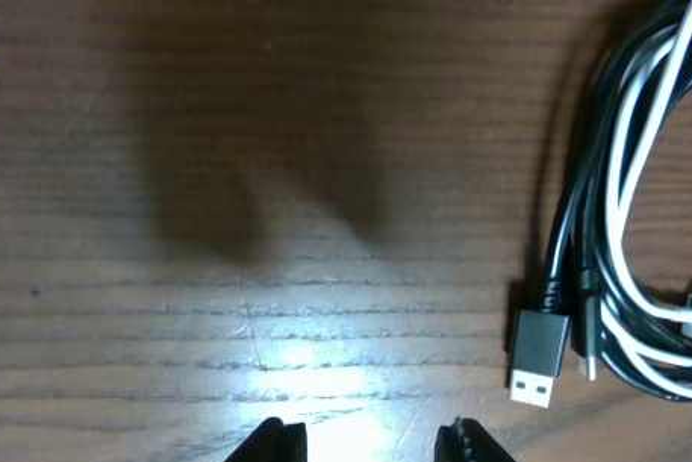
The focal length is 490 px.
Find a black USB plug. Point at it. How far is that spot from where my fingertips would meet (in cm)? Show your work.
Where the fingertips would meet: pixel (367, 447), depth ≈ 9.5 cm
Black USB plug: pixel (541, 332), depth ≈ 14.1 cm
Ahead = object depth - fingertip depth = 14.1 - 9.5 = 4.6 cm
Right of the fingertips ≈ 5.0 cm
Down from the fingertips ≈ -1.7 cm
Straight-line distance = √(ahead² + right² + down²) = √(4.6² + 5.0² + (-1.7)²) = 7.0 cm
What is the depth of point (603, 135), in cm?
12.8
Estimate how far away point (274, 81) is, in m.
0.115
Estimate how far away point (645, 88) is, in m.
0.124
